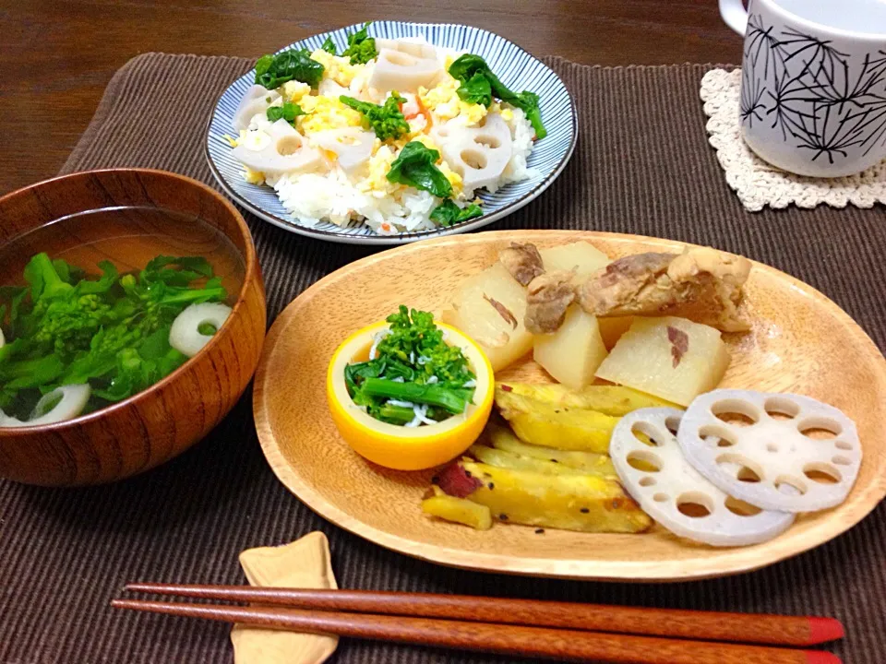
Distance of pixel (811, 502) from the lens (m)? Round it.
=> 0.32 meters
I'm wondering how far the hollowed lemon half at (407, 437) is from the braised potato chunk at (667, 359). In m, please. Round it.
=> 0.10 meters
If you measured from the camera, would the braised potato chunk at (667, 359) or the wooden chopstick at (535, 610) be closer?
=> the wooden chopstick
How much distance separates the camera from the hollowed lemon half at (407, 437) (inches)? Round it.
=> 13 inches
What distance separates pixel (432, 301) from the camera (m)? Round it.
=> 0.42 meters
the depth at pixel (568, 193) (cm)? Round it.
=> 50 centimeters
